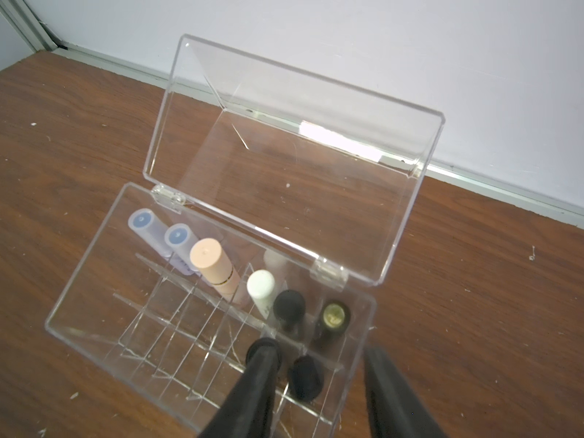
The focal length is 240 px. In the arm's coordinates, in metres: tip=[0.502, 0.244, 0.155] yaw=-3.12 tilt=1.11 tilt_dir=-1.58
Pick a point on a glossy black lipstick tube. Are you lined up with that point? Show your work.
Glossy black lipstick tube: pixel (306, 380)
Going straight down, the gripper lands at: (303, 376)
Error right in the image ≈ 0.001 m
Error up in the image ≈ -0.002 m
Image right, in the arm's axes = (cos(yaw), sin(yaw)) = (cos(-3.12), sin(-3.12)) = (-1.000, -0.022)
Image up, in the arm's axes = (-sin(yaw), cos(yaw)) = (0.022, -1.000)
Move = error right × image right + error up × image up = 0.001 × (-1.000, -0.022) + (-0.002) × (0.022, -1.000) = (-0.001, 0.002) m
Target = tip + move = (0.502, 0.244) + (-0.001, 0.002) = (0.501, 0.246) m
Distance to move = √((-0.001)² + 0.002²) = 0.002 m
Lined up (within 0.02 m)? 0.002 < 0.02, so yes
